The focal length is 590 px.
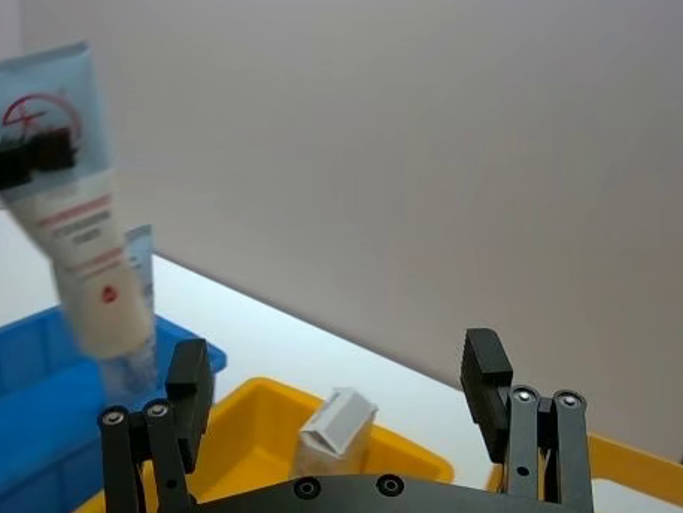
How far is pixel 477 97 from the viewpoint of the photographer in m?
0.541

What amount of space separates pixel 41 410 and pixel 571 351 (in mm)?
497

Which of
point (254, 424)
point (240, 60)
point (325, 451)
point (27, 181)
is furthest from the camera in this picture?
point (240, 60)

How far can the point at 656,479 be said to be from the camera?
1.252 ft

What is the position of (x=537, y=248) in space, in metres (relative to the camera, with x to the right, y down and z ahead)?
(0.181, -0.007, 0.554)

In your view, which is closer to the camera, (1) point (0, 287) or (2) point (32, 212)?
(2) point (32, 212)

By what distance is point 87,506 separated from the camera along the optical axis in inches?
13.37

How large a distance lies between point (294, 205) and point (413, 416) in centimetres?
27.3

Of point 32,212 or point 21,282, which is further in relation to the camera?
point 21,282

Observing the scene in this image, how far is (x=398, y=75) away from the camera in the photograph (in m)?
0.573

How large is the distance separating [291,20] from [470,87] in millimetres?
203

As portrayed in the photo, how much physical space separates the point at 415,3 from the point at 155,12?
1.094 ft

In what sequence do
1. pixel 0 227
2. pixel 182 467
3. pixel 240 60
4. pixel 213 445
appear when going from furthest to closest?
pixel 0 227, pixel 240 60, pixel 213 445, pixel 182 467

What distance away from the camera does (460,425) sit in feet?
1.903

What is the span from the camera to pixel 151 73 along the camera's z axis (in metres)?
0.735

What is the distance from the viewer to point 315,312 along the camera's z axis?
716 millimetres

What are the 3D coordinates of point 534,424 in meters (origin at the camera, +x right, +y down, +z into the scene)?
(0.050, 0.044, 0.152)

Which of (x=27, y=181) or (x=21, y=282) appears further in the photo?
(x=21, y=282)

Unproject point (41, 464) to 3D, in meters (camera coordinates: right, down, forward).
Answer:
(-0.194, 0.134, 0.360)

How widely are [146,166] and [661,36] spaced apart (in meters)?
0.604

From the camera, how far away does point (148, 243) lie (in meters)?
0.472

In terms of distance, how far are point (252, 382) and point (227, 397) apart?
2.7cm

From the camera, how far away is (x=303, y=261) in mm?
701
